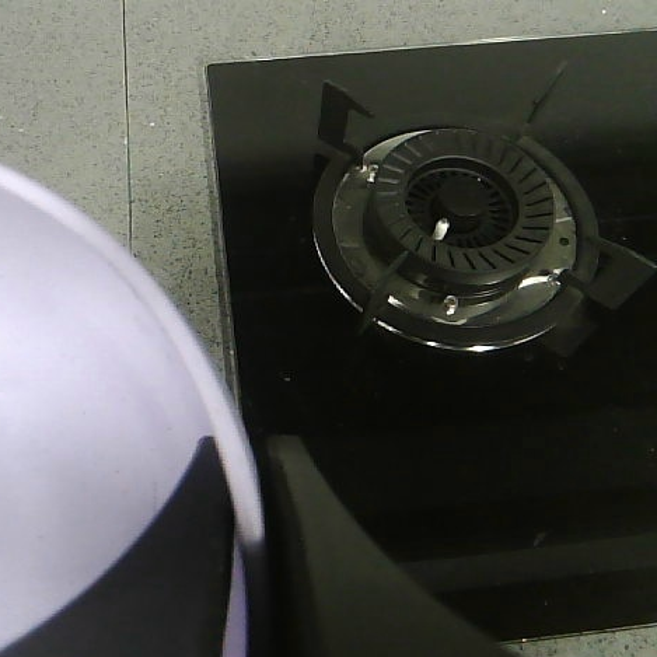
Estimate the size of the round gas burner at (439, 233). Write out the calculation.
Physical span ≈ 16.1 cm
Opposite edges: (317, 199), (574, 271)
Span in the image = sqrt((574 - 317)^2 + (271 - 199)^2) = 267 px
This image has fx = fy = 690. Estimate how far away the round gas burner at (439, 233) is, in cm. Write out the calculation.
Depth = focal length * physical span / span in the image = 690 * 16.1 / 267 = 41.6 cm
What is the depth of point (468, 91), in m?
0.514
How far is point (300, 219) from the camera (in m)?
0.459
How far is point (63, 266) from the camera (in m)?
0.138
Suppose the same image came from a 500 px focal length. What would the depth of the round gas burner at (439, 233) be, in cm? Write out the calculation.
Depth = focal length * physical span / span in the image = 500 * 16.1 / 267 = 30.1 cm
